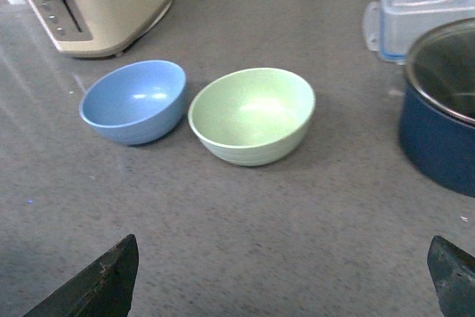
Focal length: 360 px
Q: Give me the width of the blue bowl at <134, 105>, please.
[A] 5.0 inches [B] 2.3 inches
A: A
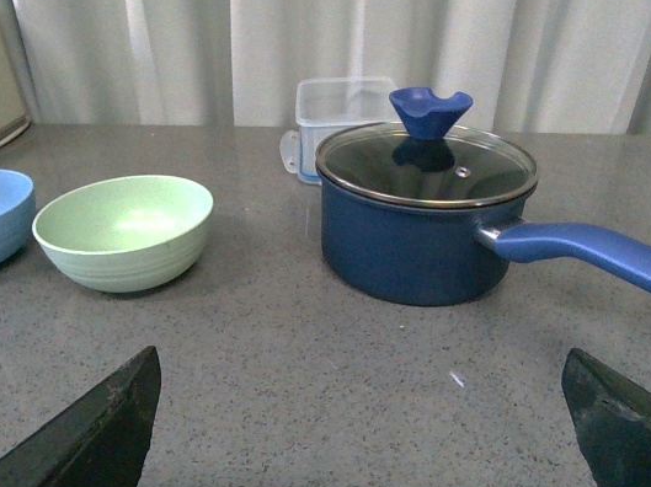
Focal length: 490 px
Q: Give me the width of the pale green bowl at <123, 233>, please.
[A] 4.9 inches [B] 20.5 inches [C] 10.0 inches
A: A
